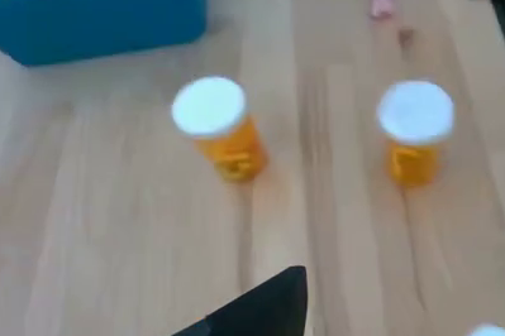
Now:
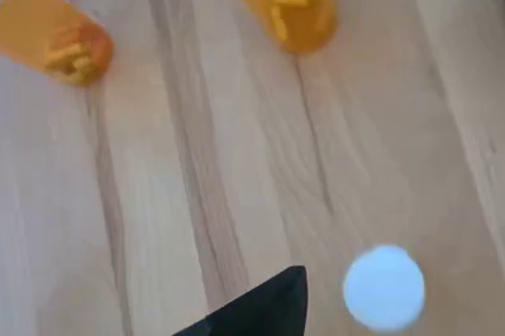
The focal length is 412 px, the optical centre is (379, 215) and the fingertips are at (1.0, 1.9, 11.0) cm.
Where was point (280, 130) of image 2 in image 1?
[387, 236]
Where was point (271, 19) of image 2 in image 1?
[391, 161]
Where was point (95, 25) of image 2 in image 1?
[259, 142]
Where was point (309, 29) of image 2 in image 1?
[417, 173]
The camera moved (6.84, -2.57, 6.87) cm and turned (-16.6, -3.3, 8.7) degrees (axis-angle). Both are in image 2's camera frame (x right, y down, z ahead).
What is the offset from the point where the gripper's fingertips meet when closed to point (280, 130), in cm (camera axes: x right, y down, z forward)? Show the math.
Match in image 1: (387, 236)
Lens distortion: small
With the camera's turn undone = (387, 236) rotated by (16.6, 3.3, -8.7) degrees = (405, 112)
Disparity in x = 405 - 280 = 125 px
Pixels from centre = 405 - 379 = 26 px
Depth = (focal length * move right - pixels from centre * move ahead) / disparity = (412 * 6.84 - 26 * 6.87) / 125 = (2818.08 - 178.62) / 125 = 2639.46 / 125 = 21.1 cm
Right of the camera = (x - centre x) * depth / focal length = (280 - 379) * 21.1 / 412 = -5.1 cm
Down from the camera = (y - centre y) * depth / focal length = (130 - 215) * 21.1 / 412 = -4.4 cm
From the fingertips = (right, down, depth) - fingertips = (-5.1, -4.4, 21.1) - (1.0, 1.9, 11.0) = (-6.1, -6.3, 10.1) cm
Would closing now pinch that exact spot? no
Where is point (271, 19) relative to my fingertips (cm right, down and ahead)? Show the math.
Match in image 1: (391, 161)
Lens distortion: small
With the camera's turn undone = (391, 161) rotated by (16.6, 3.3, -8.7) degrees = (398, 28)
Disparity in x = 398 - 271 = 127 px
Pixels from centre = 398 - 379 = 19 px
Depth = (focal length * move right - pixels from centre * move ahead) / disparity = (412 * 6.84 - 19 * 6.87) / 127 = (2818.08 - 130.53) / 127 = 2687.55 / 127 = 21.2 cm
Right of the camera = (x - centre x) * depth / focal length = (271 - 379) * 21.2 / 412 = -5.6 cm
Down from the camera = (y - centre y) * depth / focal length = (19 - 215) * 21.2 / 412 = -10.1 cm
From the fingertips = (right, down, depth) - fingertips = (-5.6, -10.1, 21.2) - (1.0, 1.9, 11.0) = (-6.6, -12.0, 10.2) cm
Would closing now pinch that exact spot? no
